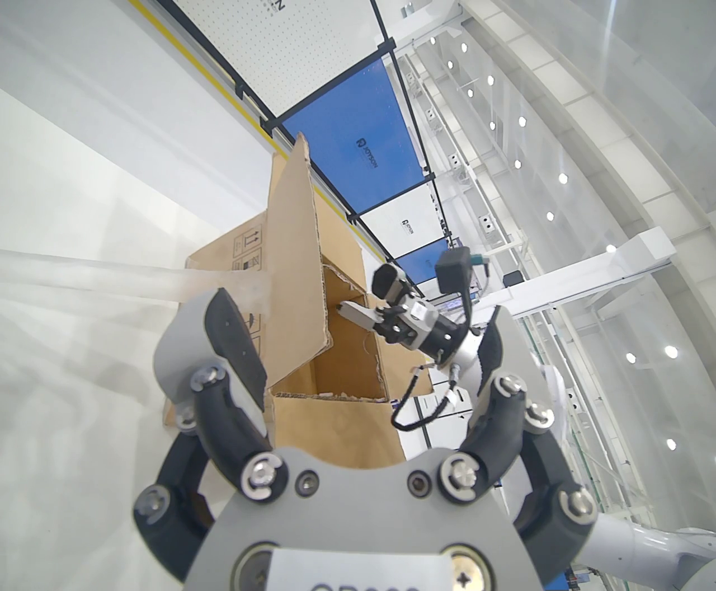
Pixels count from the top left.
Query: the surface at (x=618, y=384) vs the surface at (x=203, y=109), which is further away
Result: surface at (x=618, y=384)
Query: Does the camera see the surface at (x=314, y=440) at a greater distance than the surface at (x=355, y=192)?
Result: no
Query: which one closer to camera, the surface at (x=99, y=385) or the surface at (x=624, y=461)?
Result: surface at (x=99, y=385)
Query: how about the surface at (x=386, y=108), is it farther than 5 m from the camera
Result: no
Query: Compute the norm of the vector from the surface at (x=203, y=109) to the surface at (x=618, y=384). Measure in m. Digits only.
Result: 8.05
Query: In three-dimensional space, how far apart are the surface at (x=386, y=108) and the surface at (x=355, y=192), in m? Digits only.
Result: 0.96
